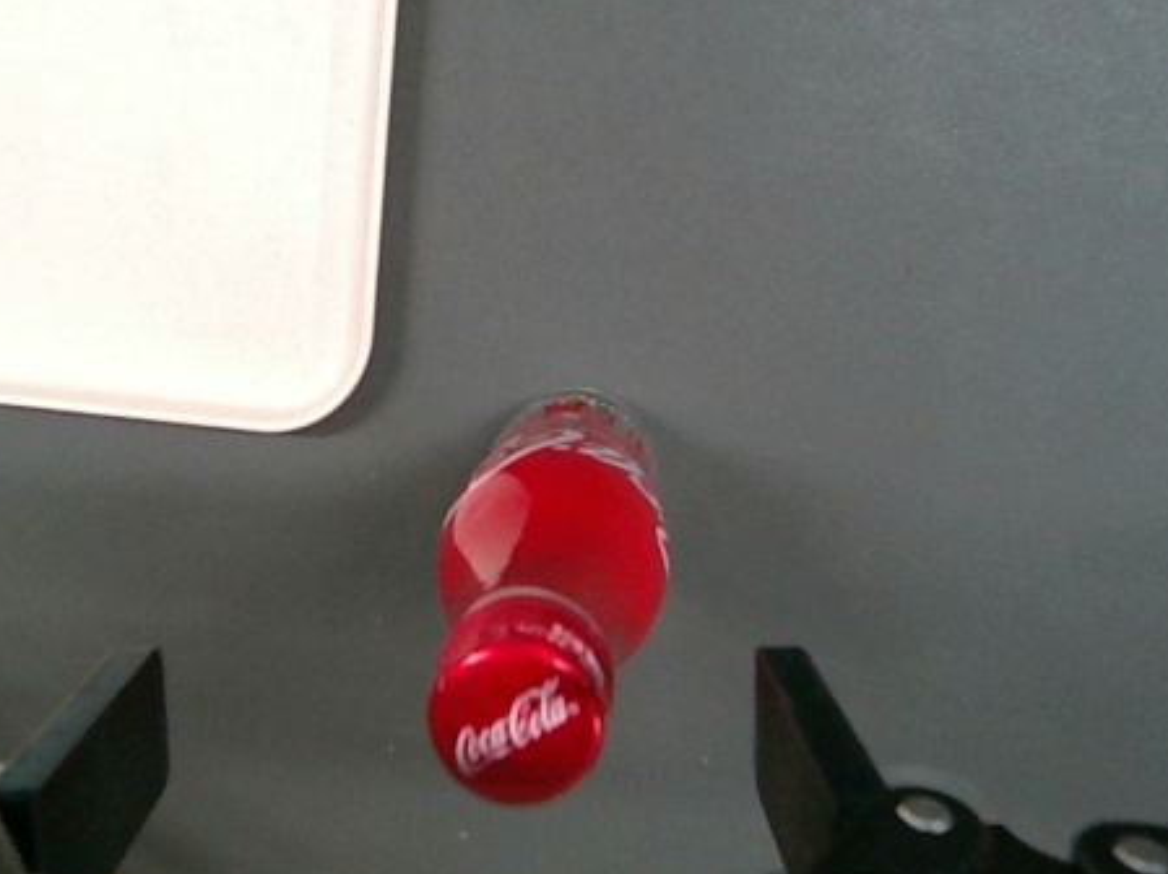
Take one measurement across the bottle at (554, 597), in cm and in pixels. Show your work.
Physical size ≈ 4.7 cm
Endpoints: (440, 588), (660, 606)
Size in the image = √((660 − 440)² + (606 − 588)²) = 221 px
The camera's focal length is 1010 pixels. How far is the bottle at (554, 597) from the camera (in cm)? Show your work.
Depth = focal length × physical size / size in the image = 1010 × 4.7 / 221 = 21.5 cm
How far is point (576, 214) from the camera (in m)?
0.318
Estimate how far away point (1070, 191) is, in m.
0.307
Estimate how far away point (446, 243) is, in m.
0.322
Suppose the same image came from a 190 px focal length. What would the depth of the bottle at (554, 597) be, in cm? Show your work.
Depth = focal length × physical size / size in the image = 190 × 4.7 / 221 = 4.0 cm
